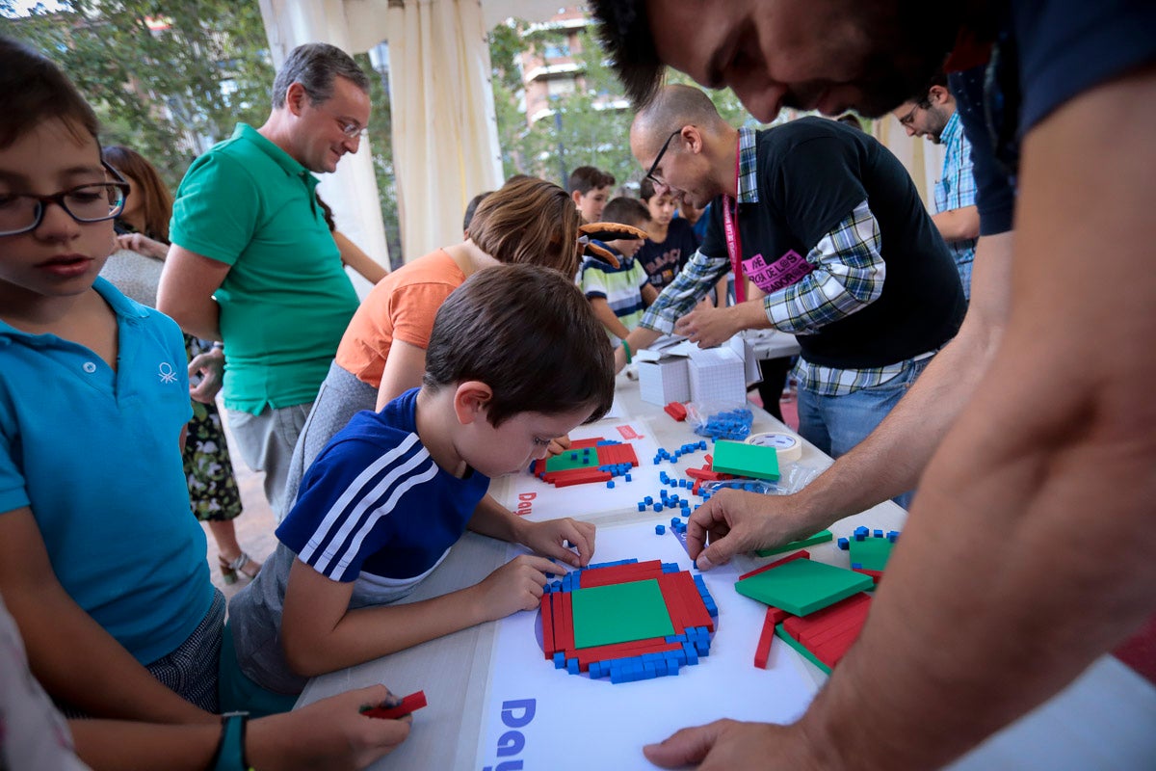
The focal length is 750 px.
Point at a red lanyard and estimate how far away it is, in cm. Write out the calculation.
Location: (734, 232)
Opposite edges: (736, 302), (740, 135)
Size in pixels = sqrt((740 - 736)^2 + (302 - 135)^2) = 167 px
True size: about 32.5 cm
Depth = focal length * true size / size in pixels = 750 * 32.5 / 167 = 146.0 cm
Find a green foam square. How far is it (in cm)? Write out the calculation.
Location: (803, 586)
Opposite edges: (735, 589), (874, 583)
Size in pixels = sqrt((874 - 735)^2 + (589 - 583)^2) = 139 px
True size: about 13.7 cm
Depth = focal length * true size / size in pixels = 750 * 13.7 / 139 = 73.9 cm
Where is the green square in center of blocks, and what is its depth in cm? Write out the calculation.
Location: (619, 614)
Opposite edges: (573, 619), (669, 610)
Size in pixels = sqrt((669 - 573)^2 + (619 - 610)^2) = 96 px
True size: about 9.5 cm
Depth = focal length * true size / size in pixels = 750 * 9.5 / 96 = 74.2 cm
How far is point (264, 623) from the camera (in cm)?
85.1
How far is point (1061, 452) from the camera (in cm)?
40.2
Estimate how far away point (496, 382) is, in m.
0.83
